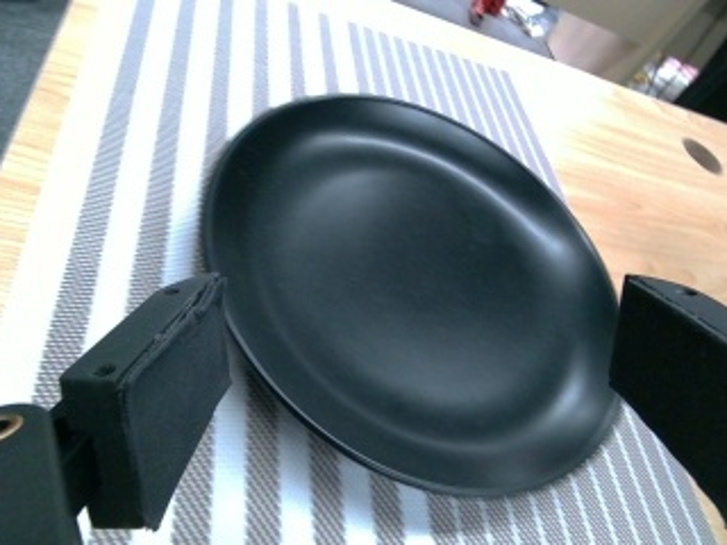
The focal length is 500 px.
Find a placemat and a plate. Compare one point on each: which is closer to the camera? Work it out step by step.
Placemat: at (123, 171), depth ≈ 21.5 cm
Plate: at (405, 291), depth ≈ 23.8 cm
Depths: 21.5 < 23.8
Closer: placemat
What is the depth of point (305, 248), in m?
0.230
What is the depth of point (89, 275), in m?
0.184
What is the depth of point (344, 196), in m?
0.258
